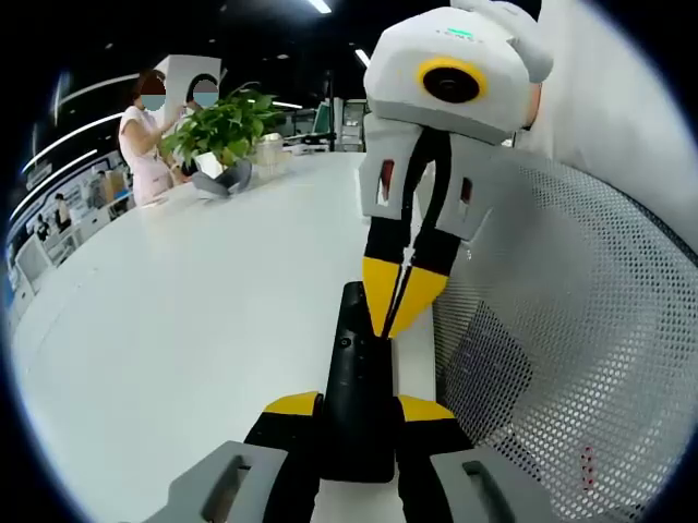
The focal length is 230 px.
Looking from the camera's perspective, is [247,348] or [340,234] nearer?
[247,348]

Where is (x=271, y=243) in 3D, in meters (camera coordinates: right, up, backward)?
(-0.116, 0.048, -0.279)

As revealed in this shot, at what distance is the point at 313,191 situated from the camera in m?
0.487

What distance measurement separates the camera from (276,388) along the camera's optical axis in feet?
0.419

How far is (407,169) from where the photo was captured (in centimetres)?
11.2

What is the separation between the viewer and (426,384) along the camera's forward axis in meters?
0.134

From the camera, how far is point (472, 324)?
0.188 meters

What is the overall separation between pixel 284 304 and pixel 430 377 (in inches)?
5.16

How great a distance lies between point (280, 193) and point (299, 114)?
19.875 ft

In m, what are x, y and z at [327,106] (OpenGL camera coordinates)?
(-0.231, 1.216, -1.253)

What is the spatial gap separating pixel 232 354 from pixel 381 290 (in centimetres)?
11.7

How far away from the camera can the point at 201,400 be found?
11.0cm

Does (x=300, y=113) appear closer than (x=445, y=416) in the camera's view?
No

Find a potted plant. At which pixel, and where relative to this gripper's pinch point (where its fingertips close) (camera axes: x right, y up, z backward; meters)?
[223,131], offset (-0.361, 0.445, -0.305)

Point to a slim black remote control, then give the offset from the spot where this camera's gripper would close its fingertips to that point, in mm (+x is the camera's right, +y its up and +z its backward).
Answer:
[350,371], offset (-3, -2, -2)

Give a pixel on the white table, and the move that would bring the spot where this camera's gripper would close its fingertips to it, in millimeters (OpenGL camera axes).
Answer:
(187, 316), offset (-159, 17, -44)

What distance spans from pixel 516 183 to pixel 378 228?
0.543 feet

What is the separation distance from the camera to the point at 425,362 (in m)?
0.148

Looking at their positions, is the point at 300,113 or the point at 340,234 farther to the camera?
the point at 300,113

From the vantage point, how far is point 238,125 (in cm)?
43.7
